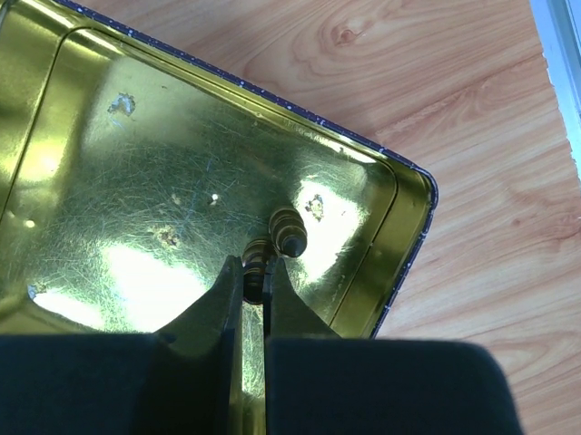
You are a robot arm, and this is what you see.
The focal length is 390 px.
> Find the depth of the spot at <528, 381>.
21.1 centimeters
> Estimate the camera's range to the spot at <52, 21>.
15.3 centimeters
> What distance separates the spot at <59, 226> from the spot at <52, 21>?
9.0 centimeters
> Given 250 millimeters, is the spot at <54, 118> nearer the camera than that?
yes
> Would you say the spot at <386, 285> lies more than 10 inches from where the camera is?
no
